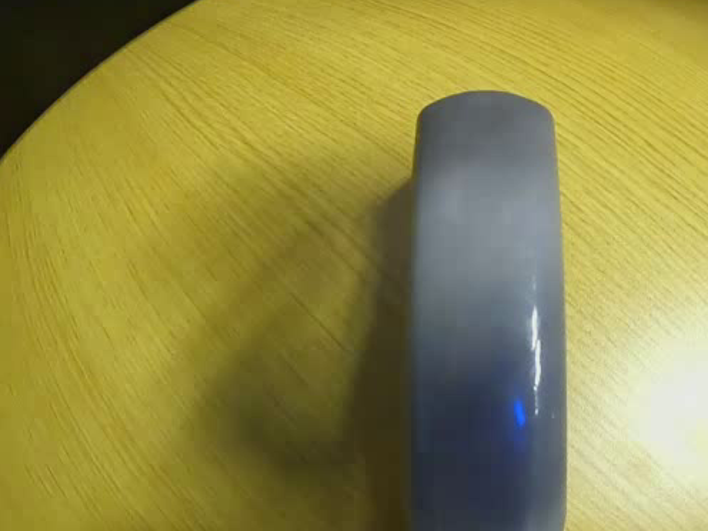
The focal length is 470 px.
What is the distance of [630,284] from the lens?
0.13 meters

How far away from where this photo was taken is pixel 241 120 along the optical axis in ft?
0.59

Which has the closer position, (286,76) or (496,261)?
(496,261)

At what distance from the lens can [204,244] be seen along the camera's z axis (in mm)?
168

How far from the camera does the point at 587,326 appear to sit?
4.94 inches

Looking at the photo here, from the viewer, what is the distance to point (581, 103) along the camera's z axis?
151 millimetres

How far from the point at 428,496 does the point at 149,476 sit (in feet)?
0.43

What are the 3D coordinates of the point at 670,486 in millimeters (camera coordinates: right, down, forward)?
(97, 76, 101)

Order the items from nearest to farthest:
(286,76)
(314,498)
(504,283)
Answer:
1. (504,283)
2. (314,498)
3. (286,76)

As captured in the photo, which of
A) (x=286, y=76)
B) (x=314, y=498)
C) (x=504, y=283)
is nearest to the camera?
(x=504, y=283)

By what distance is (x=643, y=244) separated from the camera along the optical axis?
12.9cm

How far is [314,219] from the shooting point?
0.517ft

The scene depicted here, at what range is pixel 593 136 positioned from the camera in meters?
0.15

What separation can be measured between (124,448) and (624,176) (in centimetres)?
22.4

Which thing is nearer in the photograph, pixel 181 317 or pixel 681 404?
pixel 681 404

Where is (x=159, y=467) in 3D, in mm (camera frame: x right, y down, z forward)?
(-82, 80, 152)

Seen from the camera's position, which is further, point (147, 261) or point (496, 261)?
point (147, 261)

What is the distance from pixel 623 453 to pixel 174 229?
18.6cm

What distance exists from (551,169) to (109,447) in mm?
196

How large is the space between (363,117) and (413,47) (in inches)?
1.77

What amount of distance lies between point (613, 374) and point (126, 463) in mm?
189

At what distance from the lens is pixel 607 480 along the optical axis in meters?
0.11

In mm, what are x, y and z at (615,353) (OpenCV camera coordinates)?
(80, 28, 120)
